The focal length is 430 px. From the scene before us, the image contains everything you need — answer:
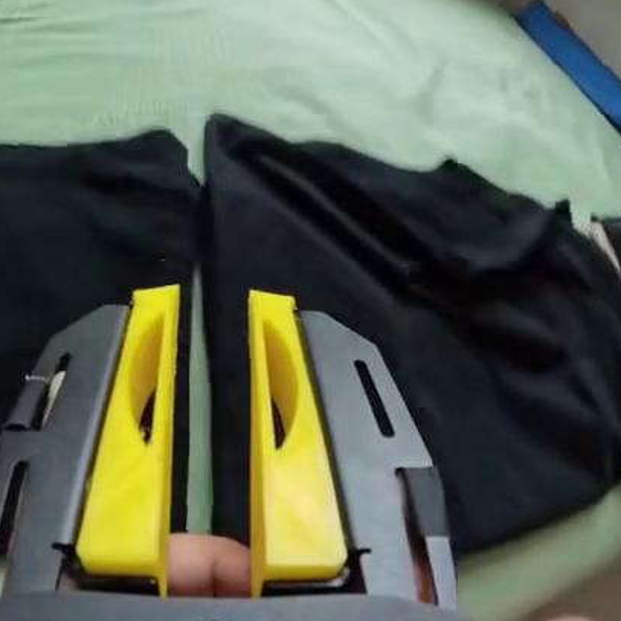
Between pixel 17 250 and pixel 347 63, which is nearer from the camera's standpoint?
pixel 17 250

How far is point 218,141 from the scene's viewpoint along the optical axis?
369mm

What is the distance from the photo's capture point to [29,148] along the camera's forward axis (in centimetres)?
28.1

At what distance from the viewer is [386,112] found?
0.530 meters

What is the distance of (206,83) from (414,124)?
0.907 ft

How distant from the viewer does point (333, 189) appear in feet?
1.283

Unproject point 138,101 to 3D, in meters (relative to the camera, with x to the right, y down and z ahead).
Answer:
(-0.165, -0.214, 0.376)

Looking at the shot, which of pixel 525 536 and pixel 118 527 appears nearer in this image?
pixel 118 527

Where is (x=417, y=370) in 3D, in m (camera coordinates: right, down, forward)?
(0.089, 0.048, 0.349)

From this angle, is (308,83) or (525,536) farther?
(308,83)

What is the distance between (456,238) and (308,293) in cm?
21.4

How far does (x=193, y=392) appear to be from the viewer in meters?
0.267

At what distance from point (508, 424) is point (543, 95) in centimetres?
90.9

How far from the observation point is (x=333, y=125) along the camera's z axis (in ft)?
1.526

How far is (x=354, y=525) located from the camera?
0.069 m

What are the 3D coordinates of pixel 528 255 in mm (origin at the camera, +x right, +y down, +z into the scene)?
(258, -64, 475)

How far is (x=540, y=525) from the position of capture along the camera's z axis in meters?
0.332

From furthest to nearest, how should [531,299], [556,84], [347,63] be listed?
[556,84], [347,63], [531,299]

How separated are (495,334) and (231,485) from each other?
0.937ft

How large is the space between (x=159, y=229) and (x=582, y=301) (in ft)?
1.631

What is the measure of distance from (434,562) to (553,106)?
112.4 centimetres

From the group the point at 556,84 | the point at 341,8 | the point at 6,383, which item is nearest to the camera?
the point at 6,383

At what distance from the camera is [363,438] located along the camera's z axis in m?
0.084
